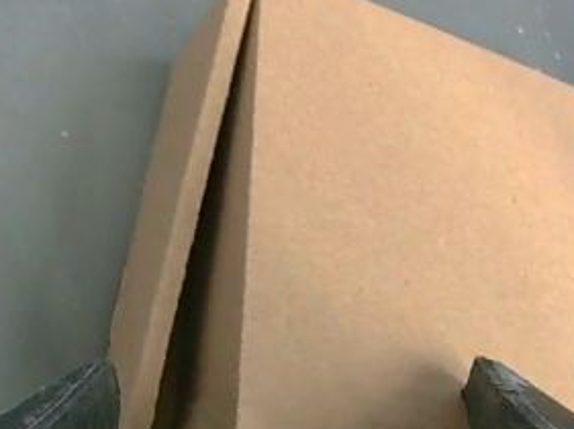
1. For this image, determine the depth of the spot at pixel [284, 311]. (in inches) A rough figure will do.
6 inches.
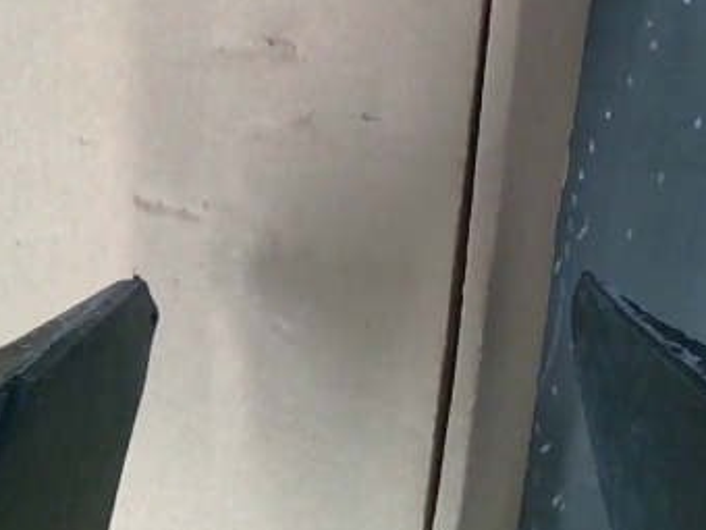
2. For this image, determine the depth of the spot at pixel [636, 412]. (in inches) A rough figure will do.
5 inches.
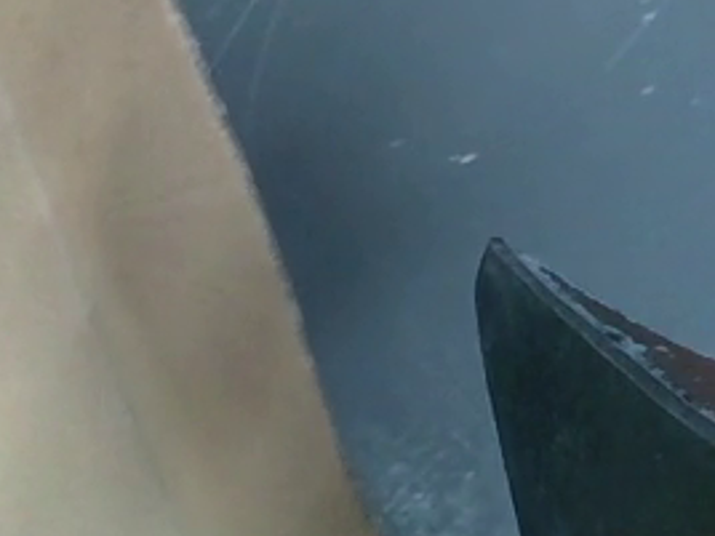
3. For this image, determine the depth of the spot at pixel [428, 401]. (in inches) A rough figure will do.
12 inches.
